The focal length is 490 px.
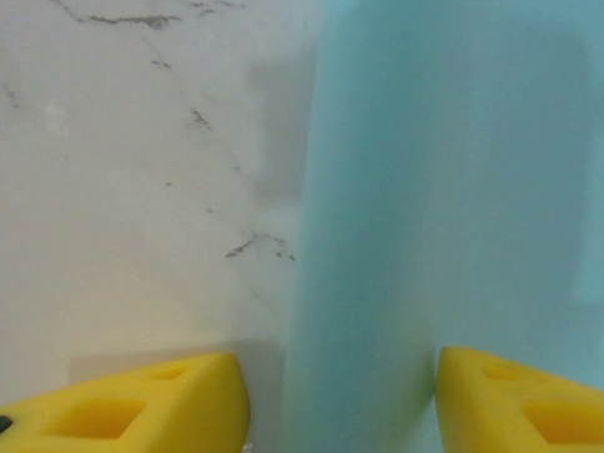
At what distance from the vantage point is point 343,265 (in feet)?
0.30

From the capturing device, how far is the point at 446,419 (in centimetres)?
8.7

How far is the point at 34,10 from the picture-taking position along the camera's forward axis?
0.07 metres

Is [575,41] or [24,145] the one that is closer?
[24,145]

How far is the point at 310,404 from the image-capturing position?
0.09 m

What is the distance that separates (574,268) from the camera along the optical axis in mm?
106

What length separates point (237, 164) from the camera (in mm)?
83

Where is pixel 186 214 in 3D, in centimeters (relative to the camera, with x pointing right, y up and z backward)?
(-1.9, 0.2, -8.2)

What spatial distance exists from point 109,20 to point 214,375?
2.29 inches

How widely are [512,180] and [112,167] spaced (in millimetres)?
75

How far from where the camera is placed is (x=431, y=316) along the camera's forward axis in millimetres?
98

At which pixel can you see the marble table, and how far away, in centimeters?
(92, 146), 7.7 centimeters

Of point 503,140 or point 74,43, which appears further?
point 503,140

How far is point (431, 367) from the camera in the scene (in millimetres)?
100

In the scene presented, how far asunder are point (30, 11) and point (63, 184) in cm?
2.5

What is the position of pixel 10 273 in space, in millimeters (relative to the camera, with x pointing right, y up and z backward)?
(-45, -7, -77)

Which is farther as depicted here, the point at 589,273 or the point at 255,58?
the point at 589,273

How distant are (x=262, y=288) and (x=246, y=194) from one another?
1.7cm
